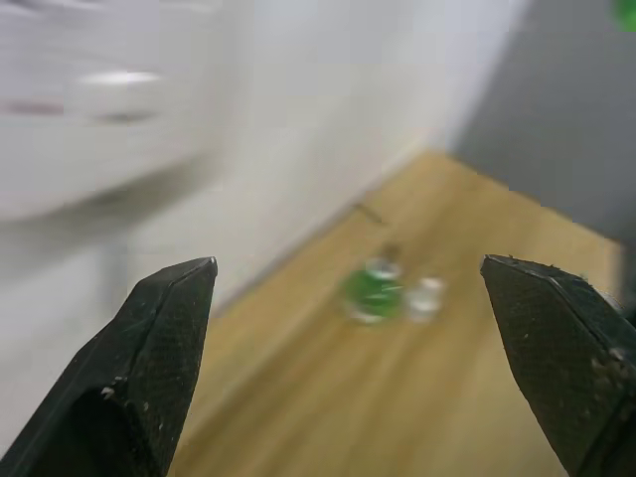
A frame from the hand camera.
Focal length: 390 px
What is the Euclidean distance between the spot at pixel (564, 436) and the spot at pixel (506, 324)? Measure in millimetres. 28 millimetres or so.
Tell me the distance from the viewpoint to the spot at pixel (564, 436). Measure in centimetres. Approximately 7.0 centimetres.
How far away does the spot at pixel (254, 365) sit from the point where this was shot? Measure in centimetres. 29.7 centimetres or so.
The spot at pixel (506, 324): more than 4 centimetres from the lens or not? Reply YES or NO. YES.
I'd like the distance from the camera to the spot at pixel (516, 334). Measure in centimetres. It's 8.8 centimetres away.
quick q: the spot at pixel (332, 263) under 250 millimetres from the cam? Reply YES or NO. NO.
